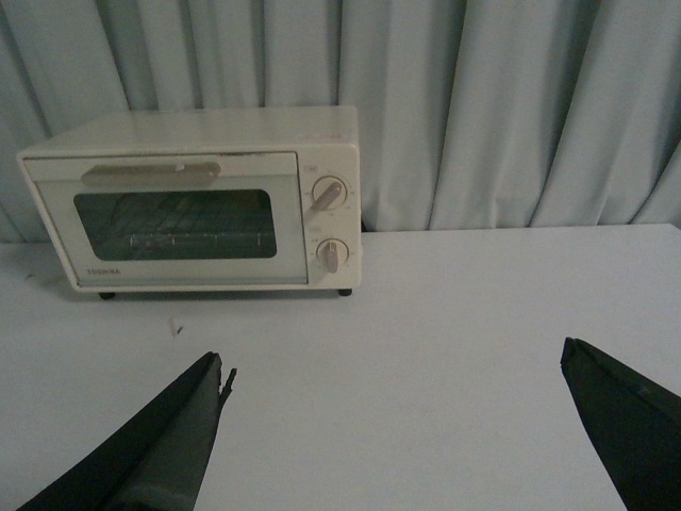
- Find the distance between the spot at pixel (286, 238) and the camera.
- 47.0 centimeters.
- i need the depth for the spot at pixel (266, 253)
- 48.7 centimeters.
- Tell me how far into the scene the spot at pixel (258, 111) sits, measured from the camera.
- 54.2 centimeters.
- Which is farther away in this picture, the spot at pixel (577, 34) or the spot at pixel (464, 367)?
- The spot at pixel (577, 34).
- how far apart the spot at pixel (286, 238) and the spot at pixel (475, 35)
- 32.8 centimeters.
- Let me know the depth of the spot at pixel (475, 35).
- 49.8 centimeters.
